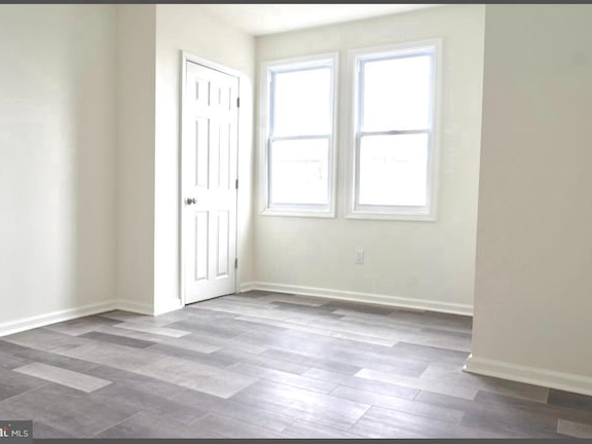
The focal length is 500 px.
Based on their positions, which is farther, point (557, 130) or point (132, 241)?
point (132, 241)

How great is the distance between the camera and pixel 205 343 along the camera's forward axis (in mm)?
3298

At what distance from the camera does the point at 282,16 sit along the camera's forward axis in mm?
4550

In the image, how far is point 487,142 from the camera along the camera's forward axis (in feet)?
9.12

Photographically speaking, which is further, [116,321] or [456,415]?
[116,321]

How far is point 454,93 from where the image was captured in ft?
14.0

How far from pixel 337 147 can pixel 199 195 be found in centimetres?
139

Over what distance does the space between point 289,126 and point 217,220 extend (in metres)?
1.23

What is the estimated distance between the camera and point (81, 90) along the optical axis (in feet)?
12.8

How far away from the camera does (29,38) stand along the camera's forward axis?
11.5ft

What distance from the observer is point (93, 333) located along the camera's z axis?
349 centimetres

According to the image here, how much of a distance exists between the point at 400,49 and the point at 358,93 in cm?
53

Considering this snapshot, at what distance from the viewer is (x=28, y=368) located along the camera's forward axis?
9.05 ft

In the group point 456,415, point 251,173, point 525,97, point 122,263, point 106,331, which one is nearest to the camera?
point 456,415

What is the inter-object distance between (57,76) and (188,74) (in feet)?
3.46

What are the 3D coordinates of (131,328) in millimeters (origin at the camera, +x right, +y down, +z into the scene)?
(-1201, 774, 3638)

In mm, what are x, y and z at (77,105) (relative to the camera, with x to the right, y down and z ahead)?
(-1699, -908, 3884)

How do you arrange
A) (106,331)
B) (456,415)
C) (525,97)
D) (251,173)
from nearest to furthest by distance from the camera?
(456,415) → (525,97) → (106,331) → (251,173)

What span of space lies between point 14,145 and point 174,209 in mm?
1273

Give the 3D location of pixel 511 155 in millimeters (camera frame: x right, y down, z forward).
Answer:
(1164, -358, 2727)

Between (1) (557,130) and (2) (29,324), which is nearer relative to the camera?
(1) (557,130)

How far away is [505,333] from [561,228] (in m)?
0.64

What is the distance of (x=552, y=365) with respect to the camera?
105 inches
